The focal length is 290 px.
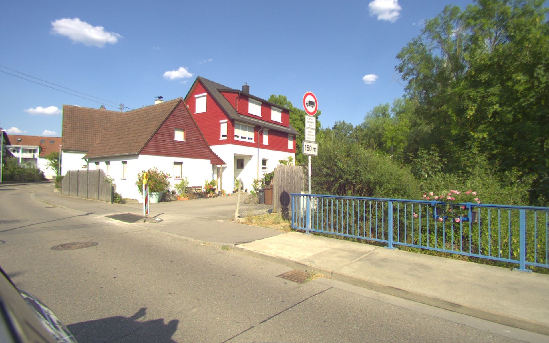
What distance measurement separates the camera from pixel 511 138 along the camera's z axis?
11.3 metres

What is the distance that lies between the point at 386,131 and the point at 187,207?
1336 inches

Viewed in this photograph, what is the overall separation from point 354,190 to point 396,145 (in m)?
34.6

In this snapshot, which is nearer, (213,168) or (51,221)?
(51,221)

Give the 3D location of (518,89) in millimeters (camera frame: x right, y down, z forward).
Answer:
(10816, -3441, 12440)

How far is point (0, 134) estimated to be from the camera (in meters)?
54.9

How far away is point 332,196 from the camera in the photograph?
25.4 feet

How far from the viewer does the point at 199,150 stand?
21.8 m

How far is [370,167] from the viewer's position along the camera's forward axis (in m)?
7.54

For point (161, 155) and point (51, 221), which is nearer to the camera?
point (51, 221)

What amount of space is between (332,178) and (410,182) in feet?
6.57

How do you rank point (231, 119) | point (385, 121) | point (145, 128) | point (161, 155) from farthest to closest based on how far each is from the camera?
point (385, 121), point (231, 119), point (145, 128), point (161, 155)

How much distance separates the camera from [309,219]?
11.4 m

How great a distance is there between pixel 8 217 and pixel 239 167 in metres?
18.9

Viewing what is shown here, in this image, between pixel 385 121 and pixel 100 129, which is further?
pixel 385 121

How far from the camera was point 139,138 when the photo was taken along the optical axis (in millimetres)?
19545

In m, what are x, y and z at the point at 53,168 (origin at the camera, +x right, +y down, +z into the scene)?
(-54.80, -0.47, 72.28)

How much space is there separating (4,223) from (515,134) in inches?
765

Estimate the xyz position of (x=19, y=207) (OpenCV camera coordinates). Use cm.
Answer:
(-1433, 205, 1631)

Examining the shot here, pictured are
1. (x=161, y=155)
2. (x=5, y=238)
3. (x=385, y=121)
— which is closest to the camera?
(x=5, y=238)

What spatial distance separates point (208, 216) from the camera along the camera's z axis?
11.9 meters

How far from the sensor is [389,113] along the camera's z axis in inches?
1944

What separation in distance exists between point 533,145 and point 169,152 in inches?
742
